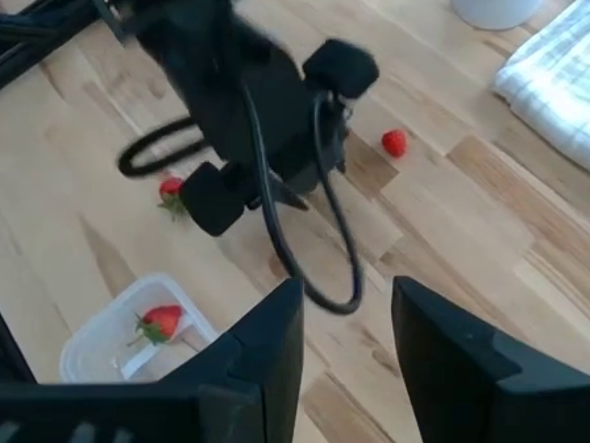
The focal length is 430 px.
Please determine how far apart the surface at [24, 257] and the surface at [568, 168] are. Reply in plain English.
Answer:
About 0.577m.
Find the distance between the surface at [506, 251] and the camera. Reply in plain English.
Answer:
0.388m from the camera.
At what distance from the camera does the surface at [121, 288] appear? Reply in plain English.
Answer:
0.448m or so.
Is the distance from the camera to the surface at [67, 66] greater than the distance to the surface at [212, 75]? Reply YES or NO.
Answer:
YES
I want to know how far the surface at [568, 168] is from the camera. Reply in plain English.
Answer:
It's 0.403m away.
